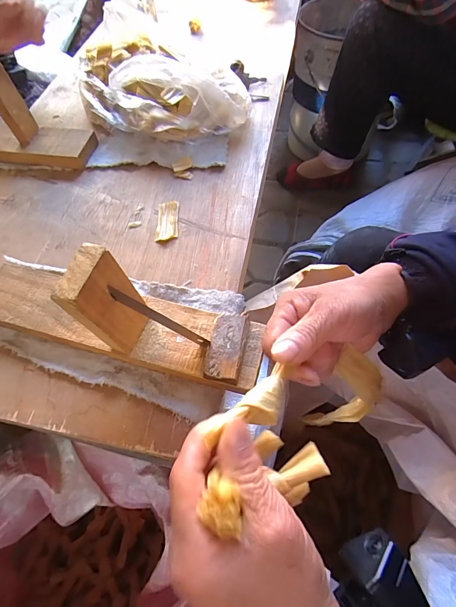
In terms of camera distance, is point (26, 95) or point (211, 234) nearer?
point (211, 234)

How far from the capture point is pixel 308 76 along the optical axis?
87.4 cm

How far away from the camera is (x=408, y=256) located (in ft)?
0.97

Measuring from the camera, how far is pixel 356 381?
292 millimetres

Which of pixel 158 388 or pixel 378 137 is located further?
pixel 378 137

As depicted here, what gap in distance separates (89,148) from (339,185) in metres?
0.77

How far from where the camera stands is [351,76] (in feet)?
2.44

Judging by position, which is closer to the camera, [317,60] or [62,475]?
[62,475]

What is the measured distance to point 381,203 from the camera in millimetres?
702

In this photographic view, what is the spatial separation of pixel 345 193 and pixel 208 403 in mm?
895

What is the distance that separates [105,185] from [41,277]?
0.522 feet

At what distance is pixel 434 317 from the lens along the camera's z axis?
0.29 m

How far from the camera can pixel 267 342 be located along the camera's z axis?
254 millimetres

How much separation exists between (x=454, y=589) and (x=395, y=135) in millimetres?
1211

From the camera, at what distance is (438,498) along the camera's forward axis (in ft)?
1.15

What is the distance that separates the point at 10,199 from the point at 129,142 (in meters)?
0.17

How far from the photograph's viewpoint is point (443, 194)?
0.70m

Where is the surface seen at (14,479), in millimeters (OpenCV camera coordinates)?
(-213, 174, 356)

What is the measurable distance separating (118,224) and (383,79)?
2.408ft

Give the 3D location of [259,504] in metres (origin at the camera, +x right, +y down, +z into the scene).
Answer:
(0.016, 0.099, 0.178)

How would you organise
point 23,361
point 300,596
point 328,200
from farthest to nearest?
point 328,200
point 23,361
point 300,596

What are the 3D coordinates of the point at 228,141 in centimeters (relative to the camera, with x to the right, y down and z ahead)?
(0.1, -22.4, 44.7)

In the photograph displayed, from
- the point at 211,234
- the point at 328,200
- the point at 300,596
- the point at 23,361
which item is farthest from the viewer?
the point at 328,200
